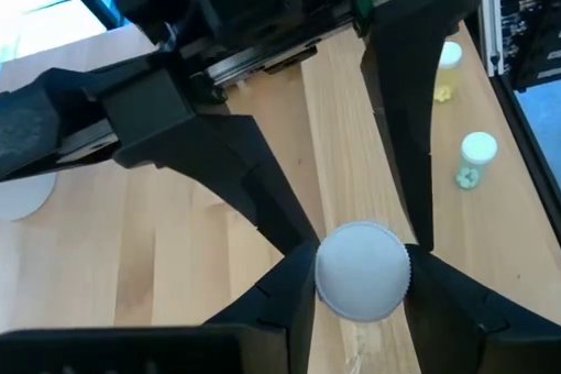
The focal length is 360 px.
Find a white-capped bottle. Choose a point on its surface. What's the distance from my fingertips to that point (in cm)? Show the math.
Where the fingertips would meet: pixel (363, 264), depth: about 11.0 cm
White-capped bottle: pixel (361, 271), depth: about 9.8 cm
Forward = object depth - fingertip depth = 9.8 - 11.0 = -1.2 cm
Right of the fingertips: about -0.2 cm
Down from the fingertips: about 0.0 cm
Distance = sqrt(forward^2 + right^2 + down^2) = sqrt((-1.2)^2 + (-0.2)^2 + 0.0^2) = 1.2 cm
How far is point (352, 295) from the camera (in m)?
0.10
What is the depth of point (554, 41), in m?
0.52
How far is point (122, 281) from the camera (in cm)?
41.5
